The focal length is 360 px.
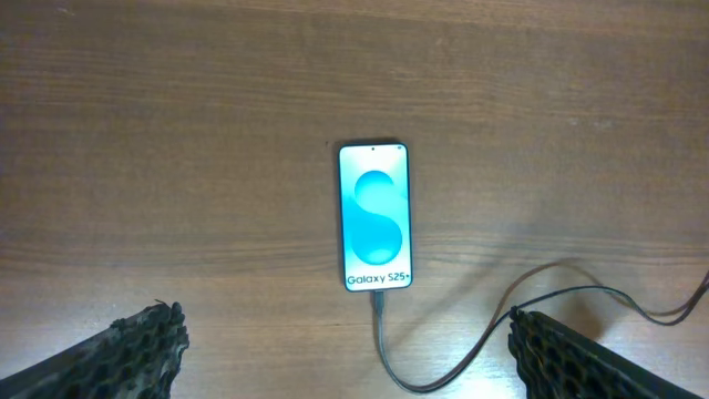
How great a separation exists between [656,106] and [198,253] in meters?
0.557

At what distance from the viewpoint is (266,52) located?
37.4 centimetres

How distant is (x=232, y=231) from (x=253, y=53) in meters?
0.187

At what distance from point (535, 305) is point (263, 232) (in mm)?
330

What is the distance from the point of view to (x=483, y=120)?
405mm

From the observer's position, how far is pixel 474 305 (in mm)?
419

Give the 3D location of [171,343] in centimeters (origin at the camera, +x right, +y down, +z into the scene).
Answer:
(-4.8, 3.7, 9.4)

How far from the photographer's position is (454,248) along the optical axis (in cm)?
41.1

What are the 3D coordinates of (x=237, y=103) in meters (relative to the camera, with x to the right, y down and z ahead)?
(-0.122, -0.101, 0.374)

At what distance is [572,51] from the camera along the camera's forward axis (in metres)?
0.412

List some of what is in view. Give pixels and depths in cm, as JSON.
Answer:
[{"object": "charger", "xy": [378, 326], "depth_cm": 40.6}]

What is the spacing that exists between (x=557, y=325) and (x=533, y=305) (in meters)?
0.391

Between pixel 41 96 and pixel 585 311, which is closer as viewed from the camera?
pixel 41 96

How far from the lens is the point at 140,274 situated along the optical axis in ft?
1.226

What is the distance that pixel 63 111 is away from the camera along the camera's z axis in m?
0.355

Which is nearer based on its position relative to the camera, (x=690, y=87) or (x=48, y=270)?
(x=48, y=270)

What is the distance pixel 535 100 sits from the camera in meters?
0.411

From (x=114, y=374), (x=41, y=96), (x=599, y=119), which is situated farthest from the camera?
(x=599, y=119)
